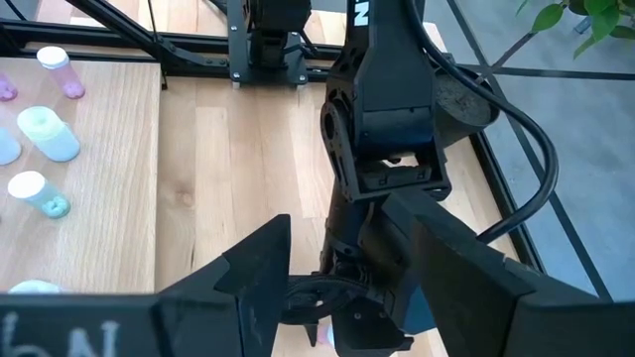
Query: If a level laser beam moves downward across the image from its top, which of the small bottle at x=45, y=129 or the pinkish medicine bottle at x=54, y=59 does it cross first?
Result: the pinkish medicine bottle
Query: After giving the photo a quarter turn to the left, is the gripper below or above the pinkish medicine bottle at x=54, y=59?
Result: above
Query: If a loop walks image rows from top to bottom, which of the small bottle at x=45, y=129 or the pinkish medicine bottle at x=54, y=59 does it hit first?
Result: the pinkish medicine bottle
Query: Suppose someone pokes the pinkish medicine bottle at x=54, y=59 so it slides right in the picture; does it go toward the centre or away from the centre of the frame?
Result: toward the centre
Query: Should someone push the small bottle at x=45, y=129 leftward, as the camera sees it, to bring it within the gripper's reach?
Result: no
